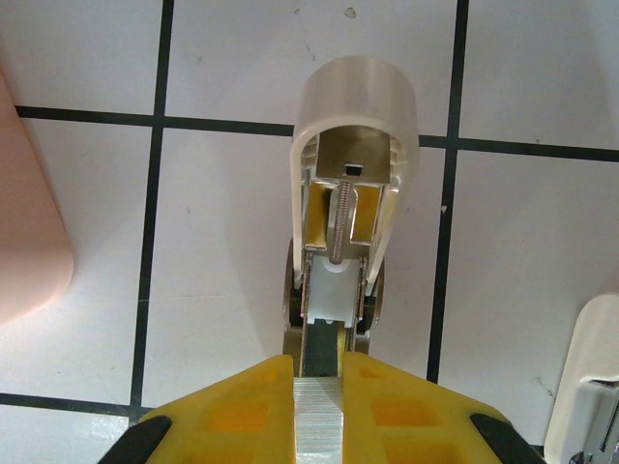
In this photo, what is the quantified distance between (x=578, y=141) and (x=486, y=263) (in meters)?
0.051

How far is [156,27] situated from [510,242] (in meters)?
0.141

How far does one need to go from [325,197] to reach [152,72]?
90mm

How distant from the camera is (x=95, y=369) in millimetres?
131

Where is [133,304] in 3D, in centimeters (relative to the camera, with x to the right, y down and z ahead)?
(-6.0, 2.3, 13.0)

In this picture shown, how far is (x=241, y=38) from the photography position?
0.425 ft

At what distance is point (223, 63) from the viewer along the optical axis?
13.0cm

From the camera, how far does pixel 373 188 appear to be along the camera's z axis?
7.5 cm

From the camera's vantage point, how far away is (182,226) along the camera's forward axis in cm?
13.0

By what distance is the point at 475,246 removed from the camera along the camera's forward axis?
12.7cm

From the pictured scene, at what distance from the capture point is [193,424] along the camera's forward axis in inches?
2.46

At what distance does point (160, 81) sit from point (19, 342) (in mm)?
103

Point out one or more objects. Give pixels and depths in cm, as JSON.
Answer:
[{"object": "stapler", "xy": [355, 146], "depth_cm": 6.8}]

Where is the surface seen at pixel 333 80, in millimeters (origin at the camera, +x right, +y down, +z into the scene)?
(4, -26, 63)

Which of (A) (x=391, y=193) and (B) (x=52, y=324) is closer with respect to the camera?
(A) (x=391, y=193)

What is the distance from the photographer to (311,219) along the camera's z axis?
0.085 m

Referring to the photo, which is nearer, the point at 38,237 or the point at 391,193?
the point at 391,193
